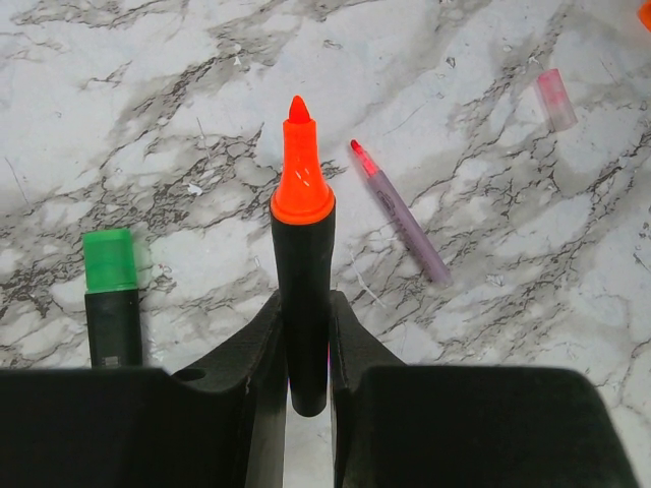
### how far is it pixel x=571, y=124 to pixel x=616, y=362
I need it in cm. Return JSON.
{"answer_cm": 15.6}

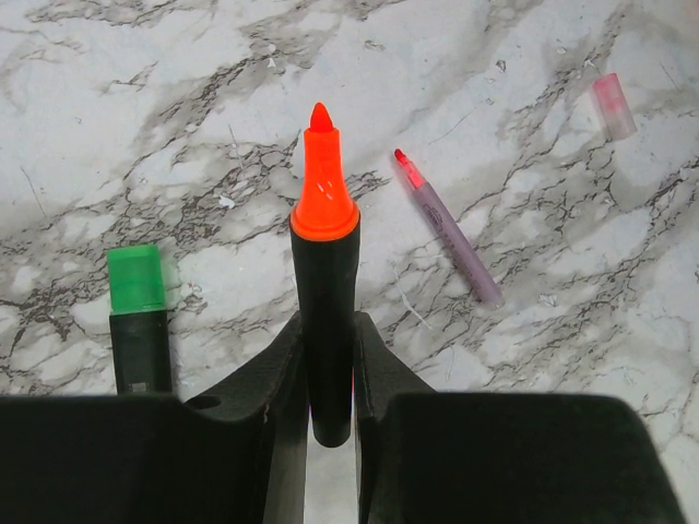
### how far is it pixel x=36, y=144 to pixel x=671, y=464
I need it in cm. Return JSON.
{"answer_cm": 40.4}

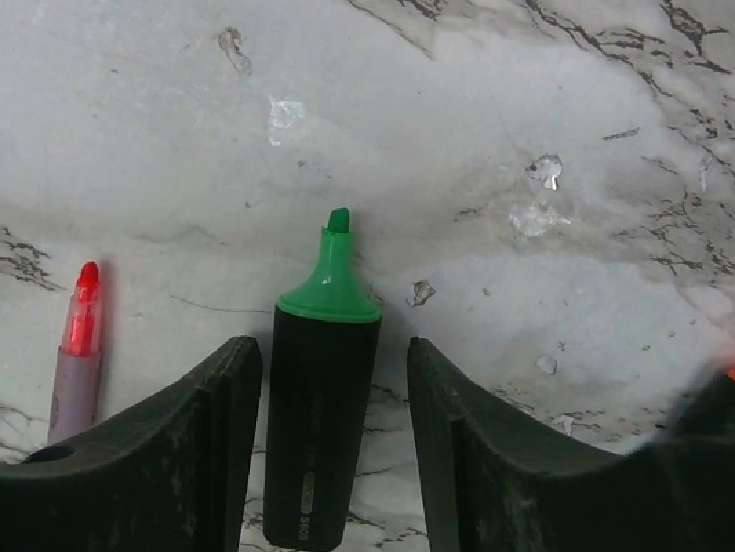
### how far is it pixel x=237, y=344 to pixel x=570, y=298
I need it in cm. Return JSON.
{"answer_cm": 9.0}

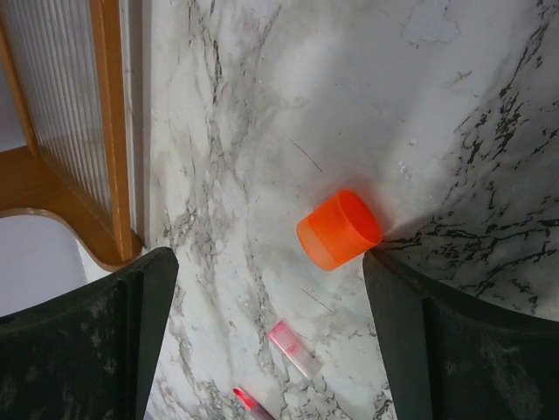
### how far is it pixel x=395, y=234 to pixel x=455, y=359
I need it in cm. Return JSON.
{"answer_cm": 7.2}

